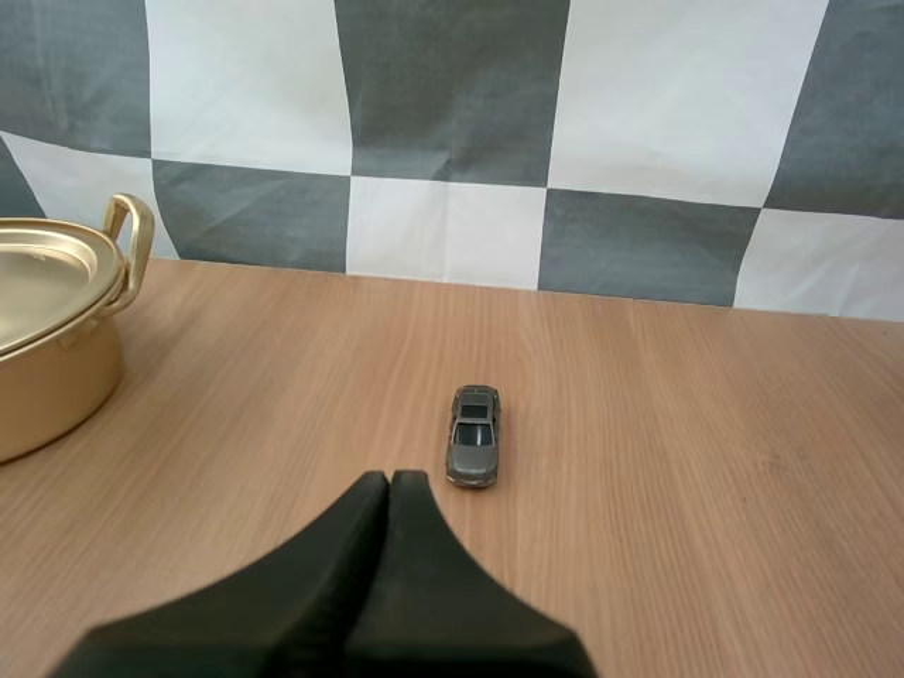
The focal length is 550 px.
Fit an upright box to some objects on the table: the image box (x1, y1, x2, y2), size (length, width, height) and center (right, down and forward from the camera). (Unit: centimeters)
- gray toy car: [446, 386, 501, 487], [5.7, 2.5, 2.3], [1.2, 5.2, 28.7] cm

